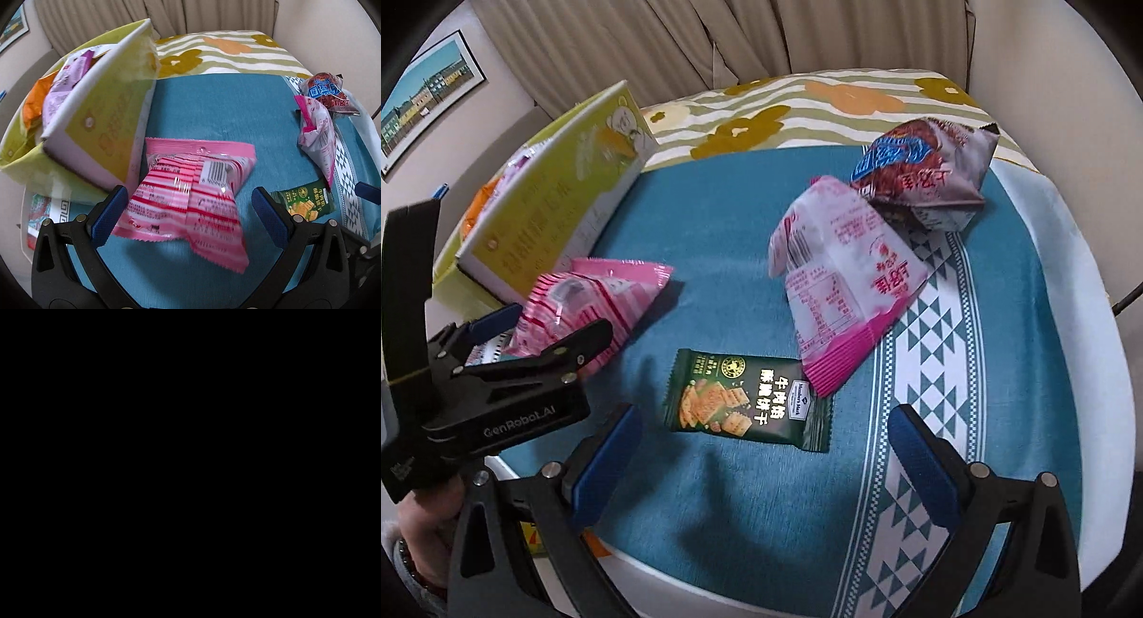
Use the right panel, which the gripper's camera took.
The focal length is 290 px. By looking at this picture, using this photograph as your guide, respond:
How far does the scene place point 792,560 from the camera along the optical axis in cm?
11.0

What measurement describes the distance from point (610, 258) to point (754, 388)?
7.75 inches

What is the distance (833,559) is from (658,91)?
1649 millimetres

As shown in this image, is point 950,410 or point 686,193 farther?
point 686,193

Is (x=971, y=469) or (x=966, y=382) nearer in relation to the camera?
(x=971, y=469)

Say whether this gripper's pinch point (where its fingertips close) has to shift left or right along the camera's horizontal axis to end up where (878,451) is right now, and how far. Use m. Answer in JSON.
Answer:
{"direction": "right", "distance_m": 0.057}

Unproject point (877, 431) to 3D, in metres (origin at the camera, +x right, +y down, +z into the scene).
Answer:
(0.058, 0.054, 0.132)

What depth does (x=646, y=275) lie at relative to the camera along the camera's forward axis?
188 millimetres

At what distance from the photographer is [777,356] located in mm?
165

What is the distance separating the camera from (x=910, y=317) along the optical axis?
0.153m

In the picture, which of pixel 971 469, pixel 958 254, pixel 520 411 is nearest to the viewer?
pixel 971 469

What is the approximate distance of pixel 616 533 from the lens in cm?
13.3

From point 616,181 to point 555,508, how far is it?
0.327 meters

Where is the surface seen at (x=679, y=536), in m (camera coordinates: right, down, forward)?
(-0.046, 0.119, 0.127)

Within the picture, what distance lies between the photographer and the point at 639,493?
0.144 metres

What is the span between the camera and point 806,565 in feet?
0.349

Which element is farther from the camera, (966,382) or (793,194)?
(793,194)

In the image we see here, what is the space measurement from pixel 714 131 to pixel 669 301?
0.728 meters

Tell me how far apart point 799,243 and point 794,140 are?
19.70 inches

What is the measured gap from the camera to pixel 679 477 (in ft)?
0.475

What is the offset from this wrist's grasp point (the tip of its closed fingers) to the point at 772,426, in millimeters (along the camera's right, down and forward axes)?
(5, 15, 11)

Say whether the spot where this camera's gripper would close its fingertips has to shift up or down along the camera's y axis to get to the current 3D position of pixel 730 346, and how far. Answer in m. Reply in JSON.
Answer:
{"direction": "up", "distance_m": 0.023}

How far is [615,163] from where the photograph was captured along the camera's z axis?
26.4 centimetres

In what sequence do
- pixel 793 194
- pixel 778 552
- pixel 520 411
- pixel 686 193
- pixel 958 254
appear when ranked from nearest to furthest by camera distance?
pixel 520 411
pixel 778 552
pixel 958 254
pixel 793 194
pixel 686 193

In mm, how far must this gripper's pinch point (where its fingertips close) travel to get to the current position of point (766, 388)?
21

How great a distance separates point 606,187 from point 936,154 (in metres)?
0.305

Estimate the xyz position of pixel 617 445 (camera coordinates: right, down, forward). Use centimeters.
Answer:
(-4.8, 4.0, 8.3)
